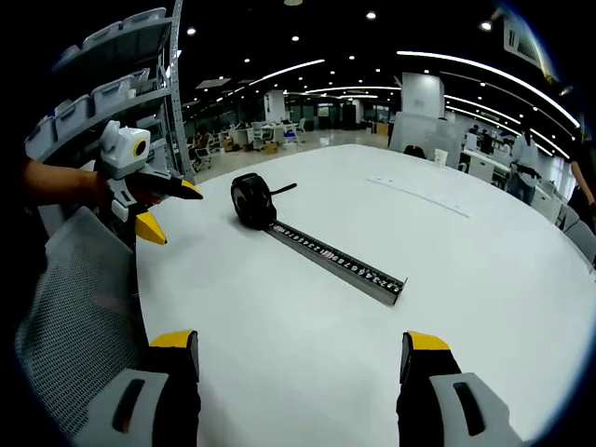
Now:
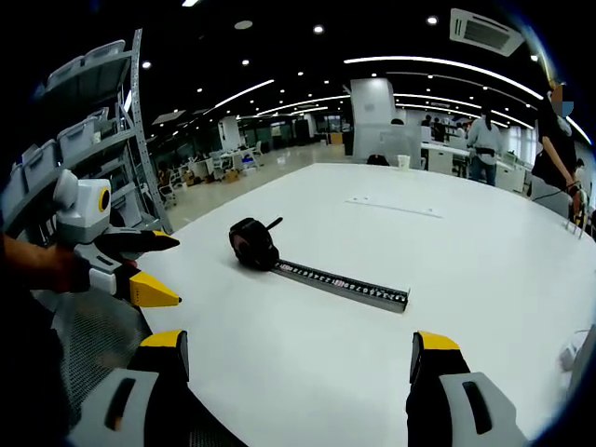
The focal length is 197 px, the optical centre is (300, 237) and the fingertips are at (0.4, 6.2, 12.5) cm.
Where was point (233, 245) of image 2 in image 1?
[233, 199]
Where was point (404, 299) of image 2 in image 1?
[397, 290]
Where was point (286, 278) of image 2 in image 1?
[277, 241]
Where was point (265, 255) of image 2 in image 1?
[261, 213]
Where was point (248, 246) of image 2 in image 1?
[244, 200]
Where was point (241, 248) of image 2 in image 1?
[239, 202]
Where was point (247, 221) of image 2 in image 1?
[249, 175]
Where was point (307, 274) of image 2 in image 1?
[298, 238]
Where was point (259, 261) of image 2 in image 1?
[252, 216]
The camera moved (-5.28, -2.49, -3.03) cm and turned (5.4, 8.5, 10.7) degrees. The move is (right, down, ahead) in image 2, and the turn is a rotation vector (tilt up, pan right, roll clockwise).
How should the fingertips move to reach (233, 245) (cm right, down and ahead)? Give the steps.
In image 1: (233, 199)
Lens distortion: small
With the camera's turn undone = (233, 199) rotated by (-5.4, -8.5, -10.7) degrees = (195, 233)
Shift in x = 195 - 233 = -38 px
Pixels from centre = 195 - 300 = -105 px
Depth = (focal length * move right - pixels from centre * move ahead) / shift = (197 * (-5.28) - (-105) * (-3.03)) / (-38) = (-1040.16 - 318.15) / (-38) = -1358.31 / (-38) = 35.7 cm
Right of the camera: about -12.8 cm
Down from the camera: about 1.5 cm
From the fingertips = (right, down, depth) - fingertips = (-12.8, 1.5, 35.7) - (0.4, 6.2, 12.5) = (-13.2, -4.7, 23.2) cm
Between the fingers? no
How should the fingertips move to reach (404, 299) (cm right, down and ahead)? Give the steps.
In image 1: (397, 290)
Lens distortion: too large to triangulate
Depth by eye: about 22.5 cm
Right of the camera: about 13.6 cm
Down from the camera: about 8.2 cm
From the fingertips = (right, down, depth) - fingertips = (13.6, 8.2, 22.5) - (0.4, 6.2, 12.5) = (13.2, 2.0, 10.0) cm
Between the fingers? no
